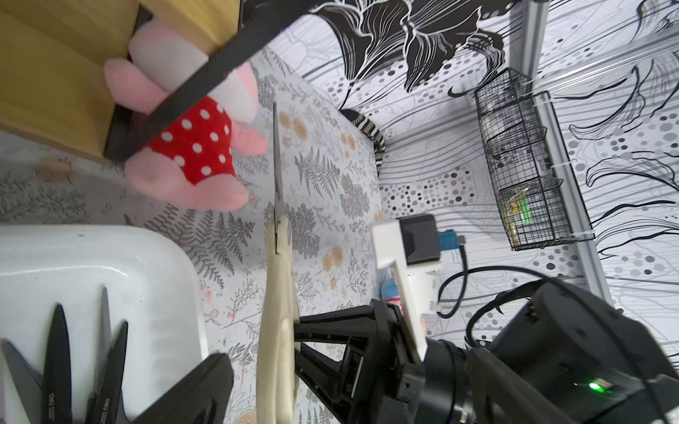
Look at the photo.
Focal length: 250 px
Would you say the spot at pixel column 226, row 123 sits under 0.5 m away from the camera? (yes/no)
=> yes
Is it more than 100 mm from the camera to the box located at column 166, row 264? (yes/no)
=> yes
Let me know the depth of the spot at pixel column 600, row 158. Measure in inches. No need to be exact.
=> The estimated depth of the spot at pixel column 600, row 158 from the camera is 23 in.
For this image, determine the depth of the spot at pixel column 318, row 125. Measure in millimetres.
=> The camera sees the spot at pixel column 318, row 125 at a depth of 559 mm.
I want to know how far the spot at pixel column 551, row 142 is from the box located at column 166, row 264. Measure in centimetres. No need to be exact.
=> The direct distance between the spot at pixel column 551, row 142 and the box located at column 166, row 264 works out to 78 cm.
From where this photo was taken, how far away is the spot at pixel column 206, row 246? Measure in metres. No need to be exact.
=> The camera sees the spot at pixel column 206, row 246 at a depth of 0.29 m.
